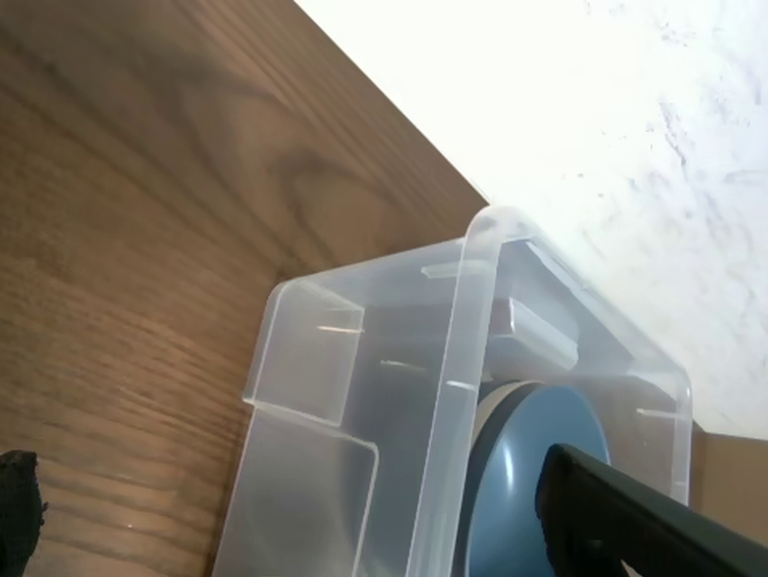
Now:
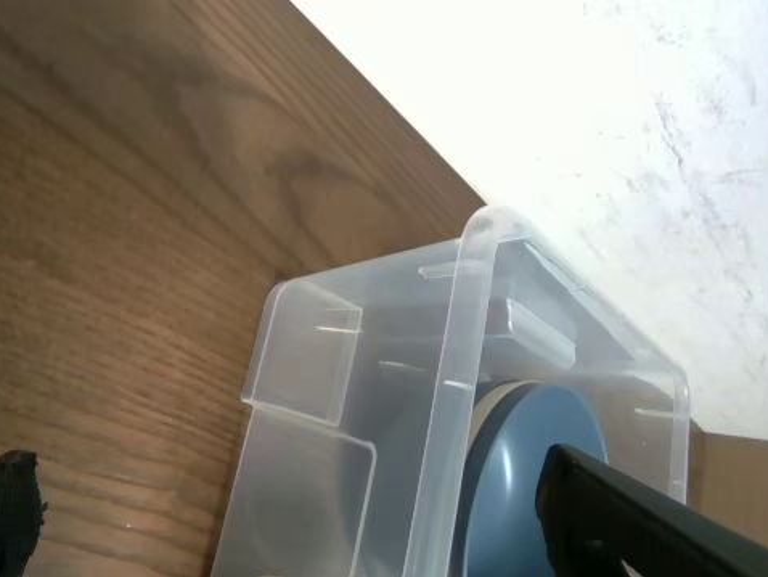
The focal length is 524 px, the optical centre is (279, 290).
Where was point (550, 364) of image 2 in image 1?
[552, 364]
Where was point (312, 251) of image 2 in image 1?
[314, 250]
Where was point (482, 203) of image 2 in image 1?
[485, 202]
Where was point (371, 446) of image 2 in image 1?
[374, 446]
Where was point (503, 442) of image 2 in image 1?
[505, 443]
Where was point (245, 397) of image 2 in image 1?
[246, 397]
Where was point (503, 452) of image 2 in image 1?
[505, 452]
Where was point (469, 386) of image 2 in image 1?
[472, 387]
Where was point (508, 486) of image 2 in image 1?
[509, 486]
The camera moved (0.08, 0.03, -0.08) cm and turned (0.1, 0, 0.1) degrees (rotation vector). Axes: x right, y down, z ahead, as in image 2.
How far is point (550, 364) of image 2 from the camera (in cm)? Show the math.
Same point in image 1: (552, 364)
Lens distortion: small
Without the rotation = (552, 364) rotated by (-0.1, 0, -0.1) degrees = (552, 364)
Shift in x = 552 - 550 = 2 px, too small to triangulate
Depth by eye ≈ 30.7 cm
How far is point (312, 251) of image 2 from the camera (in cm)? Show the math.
Same point in image 1: (314, 250)
Lens distortion: small
Without the rotation = (314, 250) rotated by (-0.1, 0, -0.1) degrees = (314, 251)
Shift in x = 314 - 312 = 2 px, too small to triangulate
Depth by eye ≈ 31.9 cm
